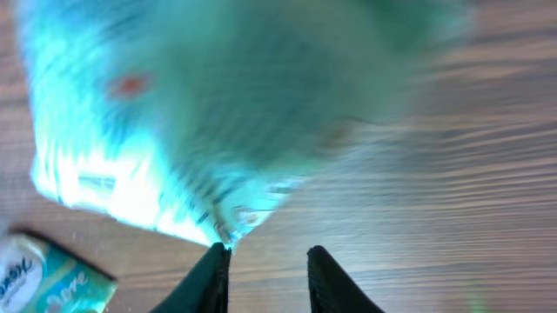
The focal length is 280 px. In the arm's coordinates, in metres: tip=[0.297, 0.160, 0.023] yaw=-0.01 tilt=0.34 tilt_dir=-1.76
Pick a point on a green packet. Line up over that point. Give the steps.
Green packet: pixel (50, 283)
Spot straight below the gripper: (280, 190)
Offset right in the image ≈ -0.129 m
Offset up in the image ≈ -0.074 m
Image right, in the arm's axes = (cos(yaw), sin(yaw)) = (cos(-0.01), sin(-0.01)) = (1.000, -0.010)
Image up, in the arm's axes = (-sin(yaw), cos(yaw)) = (0.010, 1.000)
Move = offset right × image right + offset up × image up = -0.129 × (1.000, -0.010) + (-0.074) × (0.010, 1.000) = (-0.130, -0.073) m
Goal = tip + move = (0.297, 0.160) + (-0.130, -0.073) = (0.167, 0.087) m
Length of the move = √((-0.130)² + (-0.073)²) = 0.149 m
Lined up before the move (within 0.02 m)? 0.149 ≥ 0.02, so no
